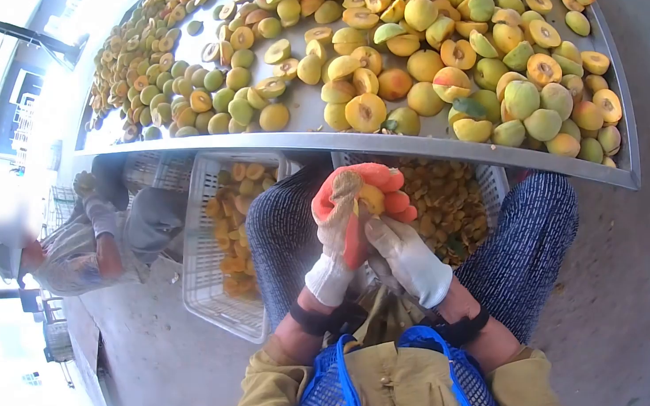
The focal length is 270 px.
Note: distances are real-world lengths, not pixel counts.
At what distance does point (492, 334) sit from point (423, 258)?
14.4 cm

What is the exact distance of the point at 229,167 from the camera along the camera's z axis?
0.899m

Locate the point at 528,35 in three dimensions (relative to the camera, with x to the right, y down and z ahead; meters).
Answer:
(0.343, -0.290, 0.297)

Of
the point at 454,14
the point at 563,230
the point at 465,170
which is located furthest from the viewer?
the point at 465,170

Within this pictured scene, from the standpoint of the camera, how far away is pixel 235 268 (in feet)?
2.955

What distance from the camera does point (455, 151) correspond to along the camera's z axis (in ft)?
1.100

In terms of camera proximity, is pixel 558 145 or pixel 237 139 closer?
pixel 558 145

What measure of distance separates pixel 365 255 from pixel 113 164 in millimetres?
1204

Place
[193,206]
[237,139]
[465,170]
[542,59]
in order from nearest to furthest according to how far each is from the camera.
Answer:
[542,59] < [237,139] < [465,170] < [193,206]

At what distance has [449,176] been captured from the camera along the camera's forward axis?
0.696 metres

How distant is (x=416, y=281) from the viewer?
0.938 feet

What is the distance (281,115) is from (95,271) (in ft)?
2.304

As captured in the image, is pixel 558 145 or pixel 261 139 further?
pixel 261 139

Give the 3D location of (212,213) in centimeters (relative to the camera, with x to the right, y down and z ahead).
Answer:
(-37.1, 3.5, 84.6)

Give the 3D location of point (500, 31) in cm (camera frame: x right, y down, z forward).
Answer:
(27.9, -28.0, 30.3)

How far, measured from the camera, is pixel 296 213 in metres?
0.444

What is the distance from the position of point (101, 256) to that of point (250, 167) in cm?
56.1

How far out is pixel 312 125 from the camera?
18.84 inches

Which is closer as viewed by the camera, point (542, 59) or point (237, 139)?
point (542, 59)

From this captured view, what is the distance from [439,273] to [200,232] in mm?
765

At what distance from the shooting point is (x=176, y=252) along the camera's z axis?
1.144 meters

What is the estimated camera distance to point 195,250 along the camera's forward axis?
0.801 metres

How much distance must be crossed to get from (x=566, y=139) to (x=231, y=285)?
1.024m
